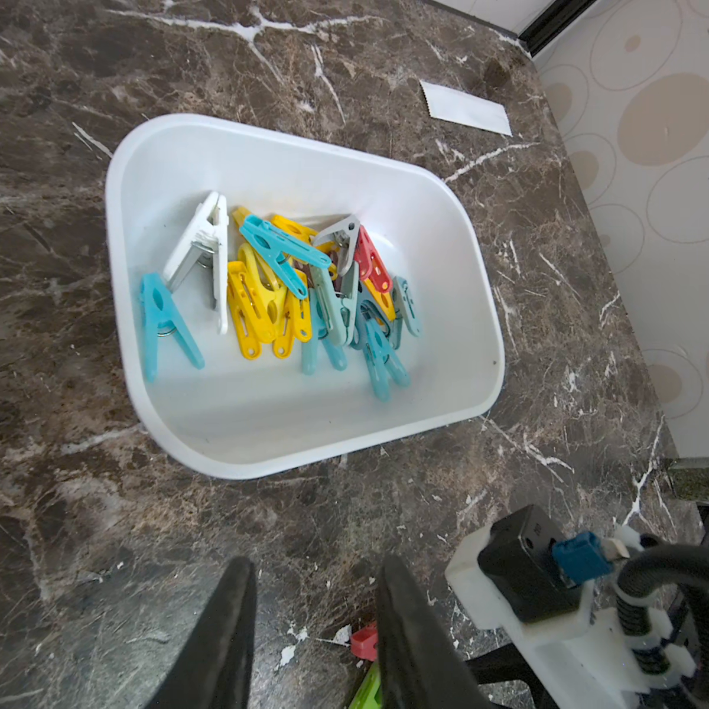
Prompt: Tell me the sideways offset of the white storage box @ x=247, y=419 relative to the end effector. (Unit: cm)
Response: Left: 4.0 cm.

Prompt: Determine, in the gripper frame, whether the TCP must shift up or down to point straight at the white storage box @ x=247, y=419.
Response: Down.

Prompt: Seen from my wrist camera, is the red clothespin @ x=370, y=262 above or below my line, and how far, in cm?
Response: Up: 1.6 cm.

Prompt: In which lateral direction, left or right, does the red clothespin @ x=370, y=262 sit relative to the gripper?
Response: Right.

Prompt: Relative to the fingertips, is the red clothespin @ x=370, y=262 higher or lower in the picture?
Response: Higher.

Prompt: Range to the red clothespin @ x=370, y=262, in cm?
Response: 28.0 cm.

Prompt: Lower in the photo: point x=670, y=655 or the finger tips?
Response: Point x=670, y=655.

